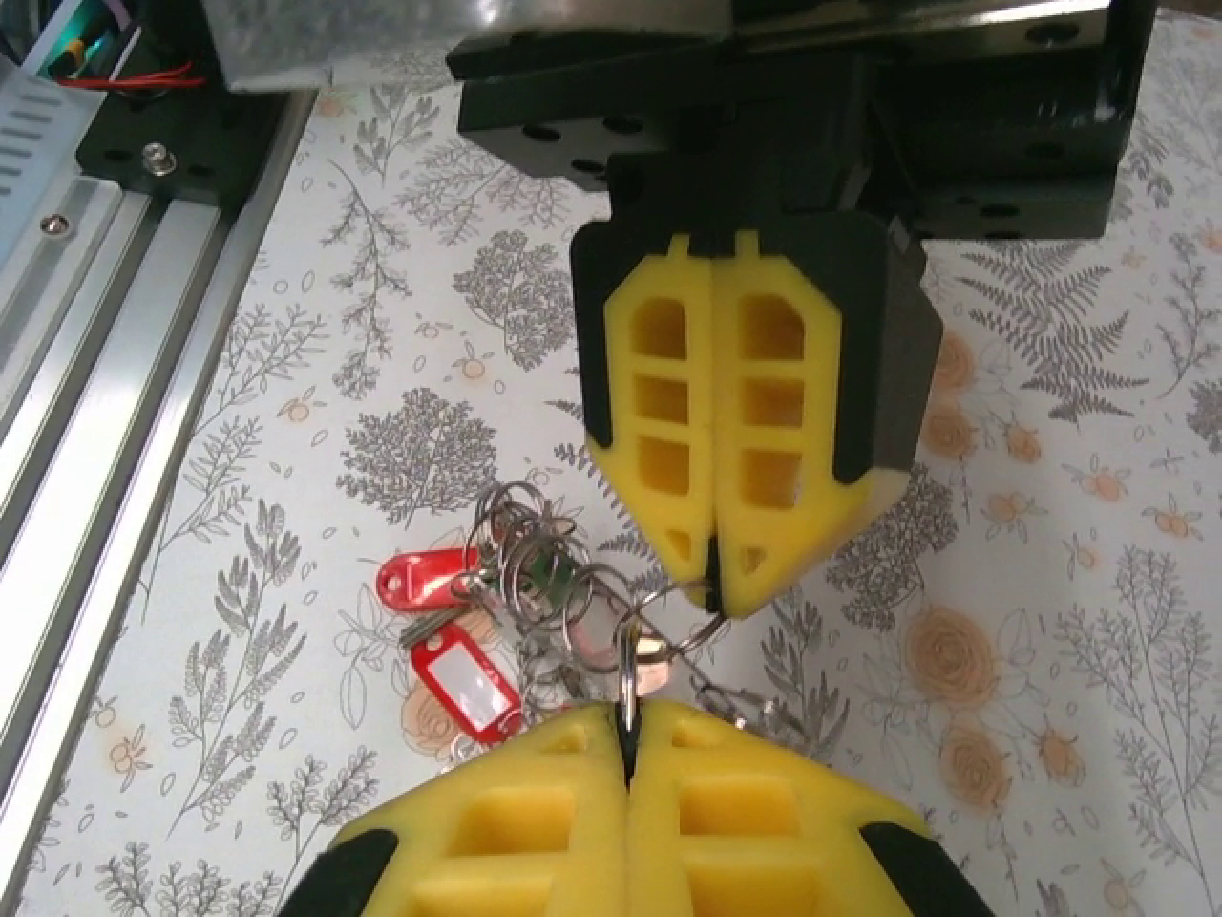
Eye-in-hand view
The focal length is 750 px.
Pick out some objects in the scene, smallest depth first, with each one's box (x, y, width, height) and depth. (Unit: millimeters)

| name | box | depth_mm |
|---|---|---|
| red key tag | [411, 623, 110, 122] | 262 |
| metal key | [399, 606, 71, 45] | 265 |
| red key tag | [376, 548, 101, 65] | 270 |

